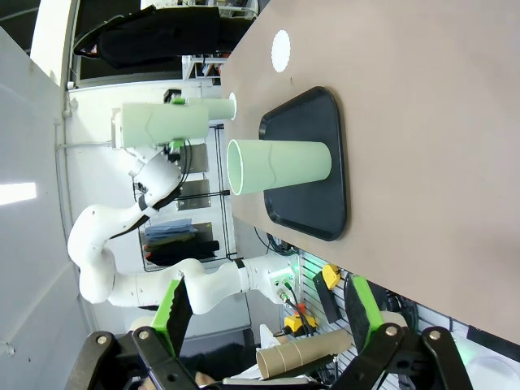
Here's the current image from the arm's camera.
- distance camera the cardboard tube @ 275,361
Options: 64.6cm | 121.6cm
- 64.6cm
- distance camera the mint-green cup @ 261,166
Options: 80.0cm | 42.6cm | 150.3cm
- 42.6cm
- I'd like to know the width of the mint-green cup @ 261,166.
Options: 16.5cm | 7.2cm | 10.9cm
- 7.2cm
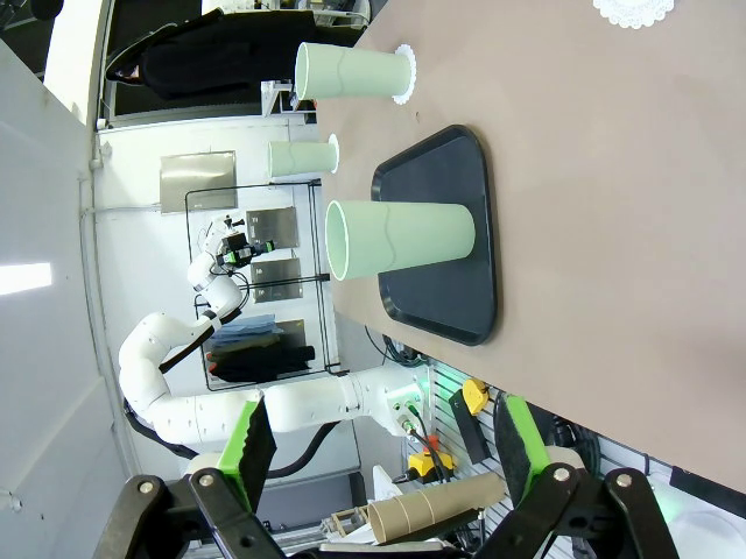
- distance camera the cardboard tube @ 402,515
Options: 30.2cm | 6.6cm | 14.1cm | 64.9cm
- 64.9cm
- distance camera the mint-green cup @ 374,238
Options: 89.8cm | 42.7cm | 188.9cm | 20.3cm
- 42.7cm
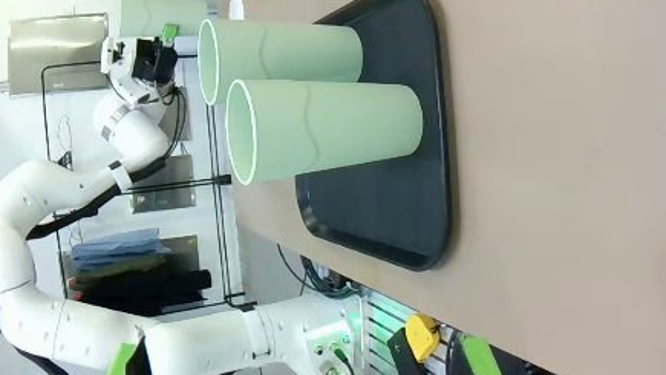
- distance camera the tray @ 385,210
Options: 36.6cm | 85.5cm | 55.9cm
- 55.9cm
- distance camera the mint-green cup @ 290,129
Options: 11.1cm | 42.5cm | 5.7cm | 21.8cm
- 42.5cm
